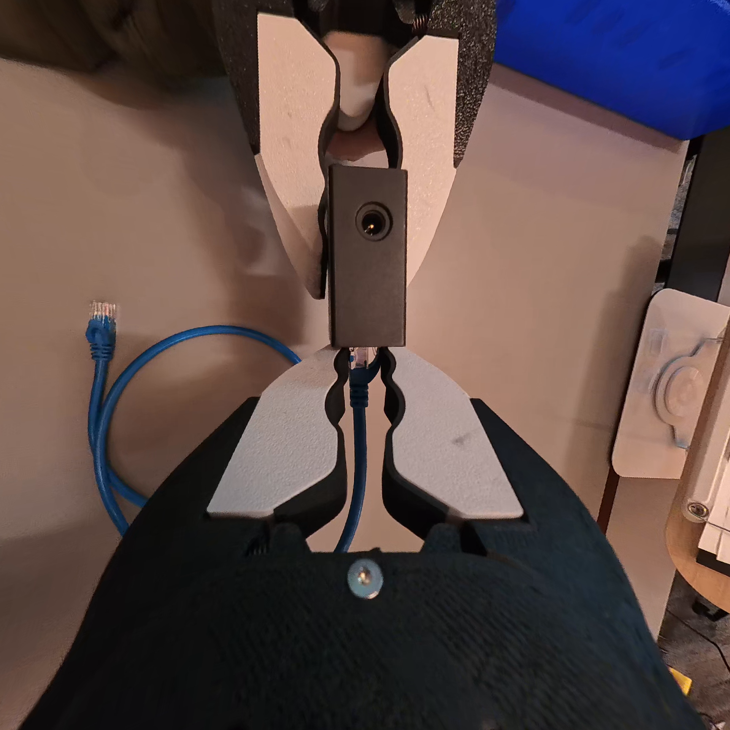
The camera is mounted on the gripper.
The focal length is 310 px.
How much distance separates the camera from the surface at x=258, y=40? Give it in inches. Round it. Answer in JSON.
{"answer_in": 4}
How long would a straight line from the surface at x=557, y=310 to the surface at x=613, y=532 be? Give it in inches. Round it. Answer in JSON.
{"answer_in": 12}
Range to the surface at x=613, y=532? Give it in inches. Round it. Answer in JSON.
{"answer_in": 15}
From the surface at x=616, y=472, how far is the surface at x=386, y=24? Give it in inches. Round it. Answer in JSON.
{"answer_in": 18}
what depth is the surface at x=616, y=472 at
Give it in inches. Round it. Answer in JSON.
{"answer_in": 14}
